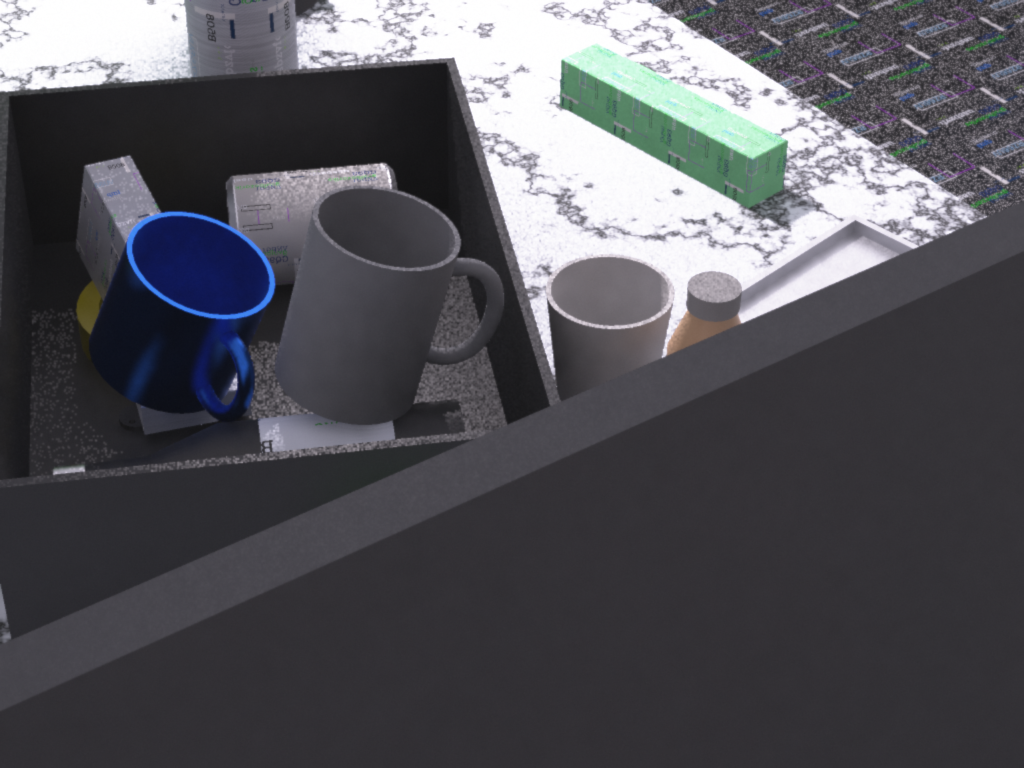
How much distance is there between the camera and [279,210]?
131.9 cm

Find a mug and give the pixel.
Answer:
(373,308)

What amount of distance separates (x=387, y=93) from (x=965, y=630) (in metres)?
0.744

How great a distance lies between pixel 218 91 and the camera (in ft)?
4.445

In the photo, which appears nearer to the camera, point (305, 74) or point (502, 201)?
point (305, 74)

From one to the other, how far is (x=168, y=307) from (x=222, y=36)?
1.079 ft

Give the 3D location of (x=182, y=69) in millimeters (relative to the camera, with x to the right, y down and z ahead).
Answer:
(-258, -246, 1601)

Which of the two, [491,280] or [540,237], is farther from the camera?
[540,237]

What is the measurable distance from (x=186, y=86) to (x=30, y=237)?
152 mm

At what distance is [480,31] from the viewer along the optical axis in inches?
65.14

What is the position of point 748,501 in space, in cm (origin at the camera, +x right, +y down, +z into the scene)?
(7.1, 3.5, 61.2)

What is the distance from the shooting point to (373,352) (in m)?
1.117

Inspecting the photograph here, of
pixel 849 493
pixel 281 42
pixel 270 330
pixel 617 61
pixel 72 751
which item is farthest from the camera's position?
pixel 617 61

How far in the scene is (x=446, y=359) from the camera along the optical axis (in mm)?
1173

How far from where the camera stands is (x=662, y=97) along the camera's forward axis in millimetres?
1491

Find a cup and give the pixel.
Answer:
[607, 303]

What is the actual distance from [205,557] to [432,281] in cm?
59.5

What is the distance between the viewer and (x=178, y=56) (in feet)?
5.307

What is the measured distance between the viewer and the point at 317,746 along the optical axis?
0.552 meters
